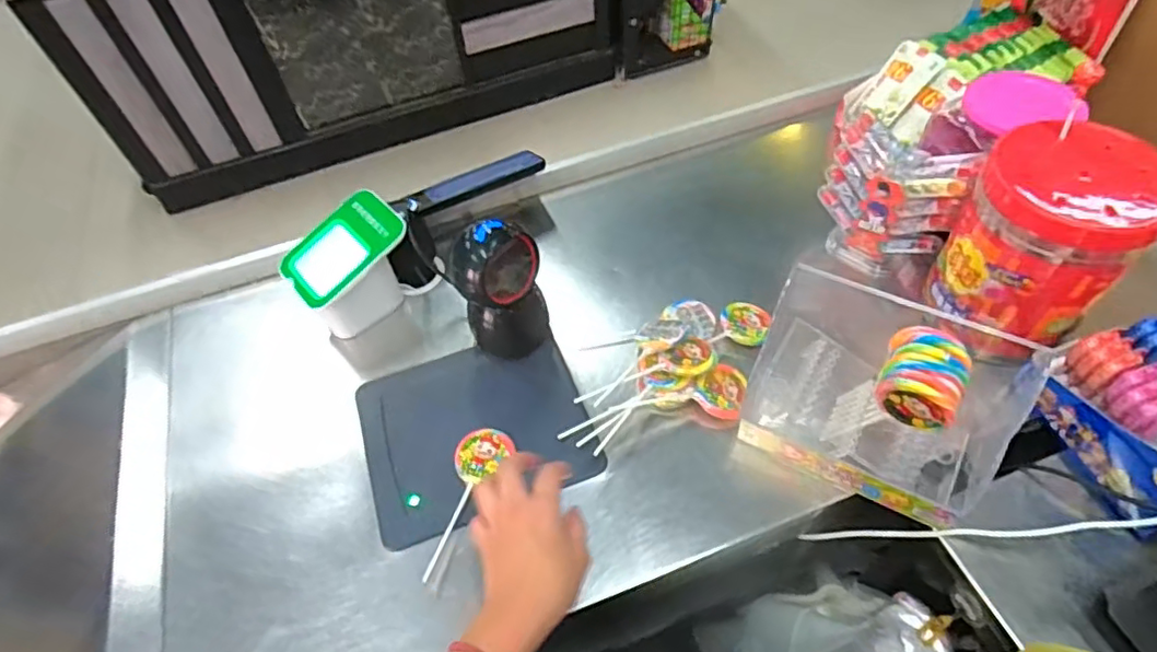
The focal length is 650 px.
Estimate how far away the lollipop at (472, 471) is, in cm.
63.4
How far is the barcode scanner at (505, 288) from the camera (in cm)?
69.8
